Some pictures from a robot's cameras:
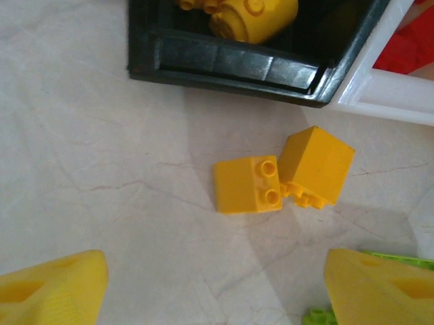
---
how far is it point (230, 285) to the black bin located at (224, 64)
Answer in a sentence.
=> Taking depth into account, point (230, 285) and the black bin located at (224, 64) are 0.132 m apart.
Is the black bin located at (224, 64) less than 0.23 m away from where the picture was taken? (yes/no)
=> yes
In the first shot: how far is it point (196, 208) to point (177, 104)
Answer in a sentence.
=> The estimated distance from point (177, 104) to point (196, 208) is 0.068 m.
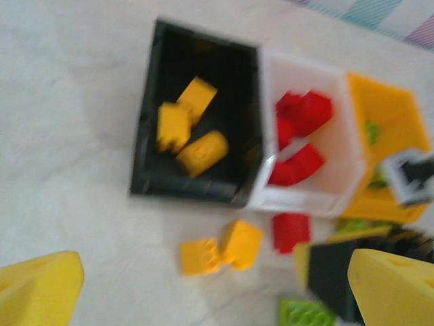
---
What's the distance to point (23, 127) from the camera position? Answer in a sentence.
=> In this image, the depth of point (23, 127) is roughly 0.271 m.
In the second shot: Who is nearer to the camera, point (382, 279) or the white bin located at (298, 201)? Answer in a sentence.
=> Comparing how far point (382, 279) and the white bin located at (298, 201) are from the camera, the nearer is point (382, 279).
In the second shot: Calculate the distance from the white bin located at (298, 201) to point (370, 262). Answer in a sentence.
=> The direct distance between the white bin located at (298, 201) and point (370, 262) works out to 0.220 m.
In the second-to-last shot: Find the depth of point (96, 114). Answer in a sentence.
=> The photo places point (96, 114) at a depth of 0.160 m.
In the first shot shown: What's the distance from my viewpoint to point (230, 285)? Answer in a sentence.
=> The distance between the lens and point (230, 285) is 0.167 m.
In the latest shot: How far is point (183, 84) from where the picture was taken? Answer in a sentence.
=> Along the camera's viewing axis, point (183, 84) is 0.350 m out.
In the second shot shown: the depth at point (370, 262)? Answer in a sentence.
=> Along the camera's viewing axis, point (370, 262) is 0.081 m out.
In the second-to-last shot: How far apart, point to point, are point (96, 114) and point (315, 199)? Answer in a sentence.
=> The Euclidean distance from point (96, 114) to point (315, 199) measures 0.141 m.
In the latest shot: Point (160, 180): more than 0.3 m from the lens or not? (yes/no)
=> no
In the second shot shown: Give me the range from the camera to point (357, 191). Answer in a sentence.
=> The distance from the camera to point (357, 191) is 0.299 m.
